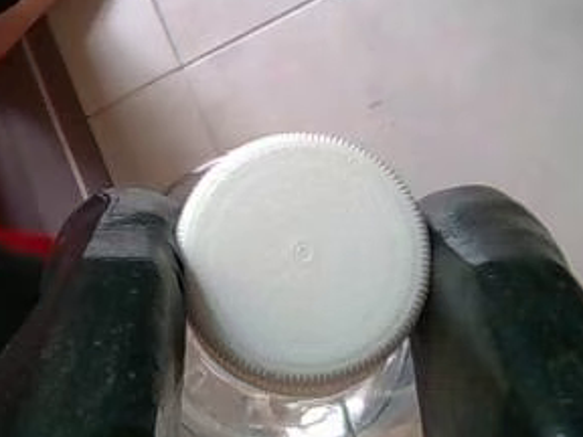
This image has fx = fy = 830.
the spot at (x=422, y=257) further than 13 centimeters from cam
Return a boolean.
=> False
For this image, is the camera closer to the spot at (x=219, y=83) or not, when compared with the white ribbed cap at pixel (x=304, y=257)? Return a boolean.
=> False
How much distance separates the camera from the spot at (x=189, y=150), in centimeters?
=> About 72.2 centimeters.
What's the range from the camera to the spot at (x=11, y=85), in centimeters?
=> About 69.9 centimeters.
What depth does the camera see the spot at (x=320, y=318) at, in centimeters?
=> About 8.6 centimeters.
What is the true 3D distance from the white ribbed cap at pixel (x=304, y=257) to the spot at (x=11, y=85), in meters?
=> About 0.670 meters.
